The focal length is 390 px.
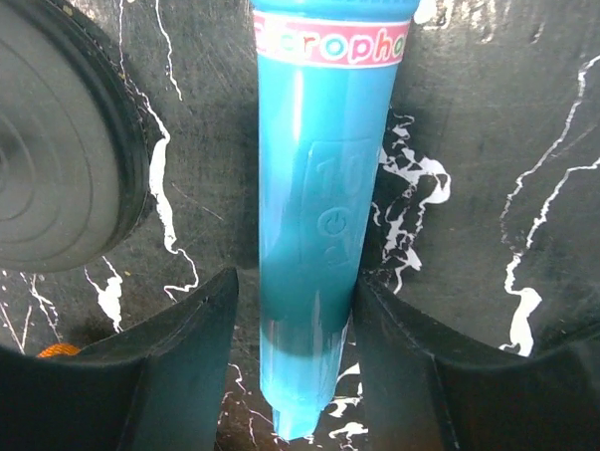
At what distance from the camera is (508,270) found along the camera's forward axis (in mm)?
143

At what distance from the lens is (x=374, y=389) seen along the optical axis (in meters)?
0.104

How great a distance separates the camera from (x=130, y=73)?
127 millimetres

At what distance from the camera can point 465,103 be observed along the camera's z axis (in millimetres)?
117

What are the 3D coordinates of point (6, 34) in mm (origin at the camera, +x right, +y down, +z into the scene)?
(-86, -56, 113)

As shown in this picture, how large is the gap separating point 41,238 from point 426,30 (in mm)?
152

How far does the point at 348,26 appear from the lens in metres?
0.078

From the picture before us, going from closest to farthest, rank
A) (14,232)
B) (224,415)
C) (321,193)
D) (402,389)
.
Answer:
(402,389)
(321,193)
(14,232)
(224,415)

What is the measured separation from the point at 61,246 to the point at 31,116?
1.96 inches

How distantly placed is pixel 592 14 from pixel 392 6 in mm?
64

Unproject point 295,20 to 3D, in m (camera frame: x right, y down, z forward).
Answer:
(-0.001, -0.042, 0.079)

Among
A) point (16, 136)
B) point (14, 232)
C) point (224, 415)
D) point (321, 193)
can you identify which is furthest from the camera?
point (224, 415)

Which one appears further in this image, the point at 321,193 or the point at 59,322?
the point at 59,322

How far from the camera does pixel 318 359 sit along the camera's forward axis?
13.3 cm

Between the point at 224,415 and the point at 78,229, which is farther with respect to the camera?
the point at 224,415

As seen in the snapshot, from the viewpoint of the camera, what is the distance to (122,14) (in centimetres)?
11.8

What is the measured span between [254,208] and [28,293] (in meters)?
0.127

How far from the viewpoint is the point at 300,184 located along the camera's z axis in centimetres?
9.8

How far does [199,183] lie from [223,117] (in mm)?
27

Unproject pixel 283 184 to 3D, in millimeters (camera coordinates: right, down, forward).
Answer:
(-4, -10, 100)

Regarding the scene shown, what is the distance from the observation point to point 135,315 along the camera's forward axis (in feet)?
0.598

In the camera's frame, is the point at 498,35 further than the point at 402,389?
Yes
